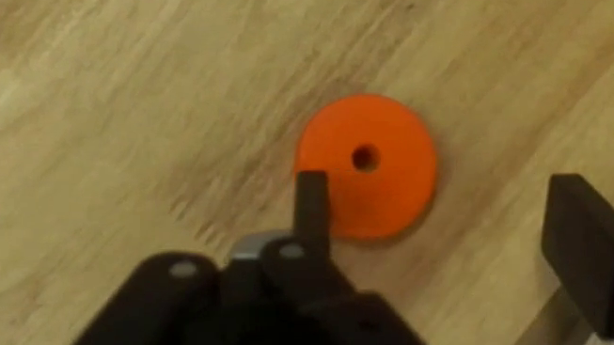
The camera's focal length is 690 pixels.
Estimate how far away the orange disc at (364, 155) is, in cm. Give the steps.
Actual span: about 3.8 cm
Opposite edges: (336, 102), (405, 230)
Span in pixels = sqrt((405 - 336)^2 + (230 - 102)^2) = 145 px
Depth = focal length * actual span / span in pixels = 690 * 3.8 / 145 = 18.1 cm
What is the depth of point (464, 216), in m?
0.186
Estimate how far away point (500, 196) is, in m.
0.187
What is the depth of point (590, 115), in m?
0.194
